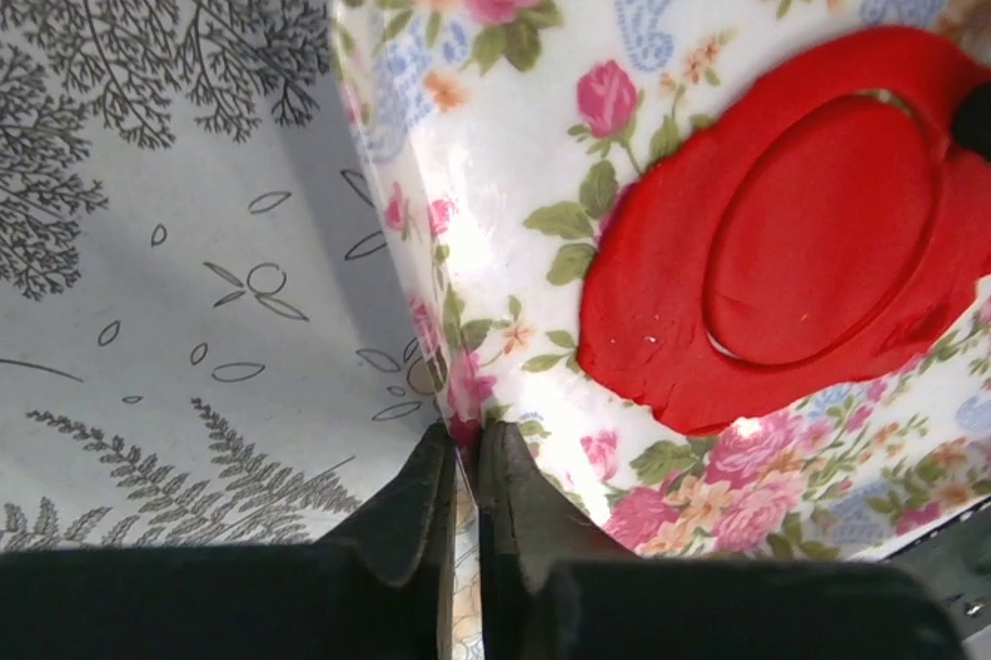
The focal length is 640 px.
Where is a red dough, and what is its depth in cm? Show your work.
Location: (807, 238)
Opposite edges: (624, 396), (948, 127)
Span in pixels = sqrt((948 - 624)^2 + (396 - 127)^2) = 421 px
True span ≈ 9.5 cm
Distance = focal length * true span / span in pixels = 640 * 9.5 / 421 = 14.4 cm
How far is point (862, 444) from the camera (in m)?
0.208
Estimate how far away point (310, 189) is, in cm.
11.3
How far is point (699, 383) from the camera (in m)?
0.162
